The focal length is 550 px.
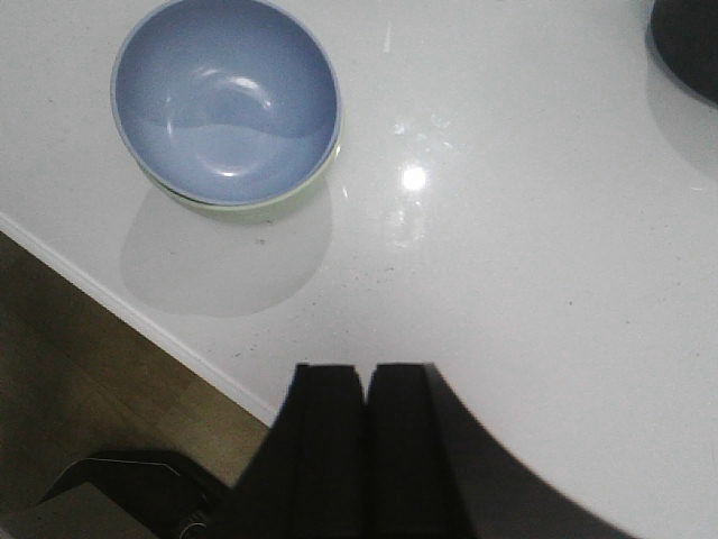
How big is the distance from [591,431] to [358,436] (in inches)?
11.35

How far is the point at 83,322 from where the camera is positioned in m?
1.16

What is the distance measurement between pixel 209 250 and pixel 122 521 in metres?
0.66

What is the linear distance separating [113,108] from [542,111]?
0.999 feet

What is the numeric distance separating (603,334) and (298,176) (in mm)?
221

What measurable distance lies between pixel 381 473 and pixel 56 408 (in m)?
1.20

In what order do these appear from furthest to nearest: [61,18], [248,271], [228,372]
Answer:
[61,18]
[248,271]
[228,372]

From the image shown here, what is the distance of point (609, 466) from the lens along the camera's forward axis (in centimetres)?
32.3

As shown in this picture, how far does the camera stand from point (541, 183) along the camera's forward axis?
402 mm

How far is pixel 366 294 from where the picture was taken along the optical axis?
0.36 metres

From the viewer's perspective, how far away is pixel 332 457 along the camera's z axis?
3.32 inches

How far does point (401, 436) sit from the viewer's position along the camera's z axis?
0.09 metres

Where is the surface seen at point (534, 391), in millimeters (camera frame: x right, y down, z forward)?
(110, 83, 341)

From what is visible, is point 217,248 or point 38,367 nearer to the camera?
point 217,248

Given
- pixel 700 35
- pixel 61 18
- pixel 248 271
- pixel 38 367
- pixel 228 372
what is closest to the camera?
pixel 228 372

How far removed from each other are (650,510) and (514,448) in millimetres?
80

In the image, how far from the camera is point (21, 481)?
1.03 meters

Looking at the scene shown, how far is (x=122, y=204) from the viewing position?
389 millimetres

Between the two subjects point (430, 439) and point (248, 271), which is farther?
point (248, 271)

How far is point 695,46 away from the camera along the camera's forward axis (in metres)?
0.41

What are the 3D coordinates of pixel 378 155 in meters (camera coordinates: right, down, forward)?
(0.017, -0.075, 0.410)

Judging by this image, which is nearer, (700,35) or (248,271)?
(248,271)

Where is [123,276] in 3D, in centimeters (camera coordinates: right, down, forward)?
(-15.3, 1.3, 36.7)
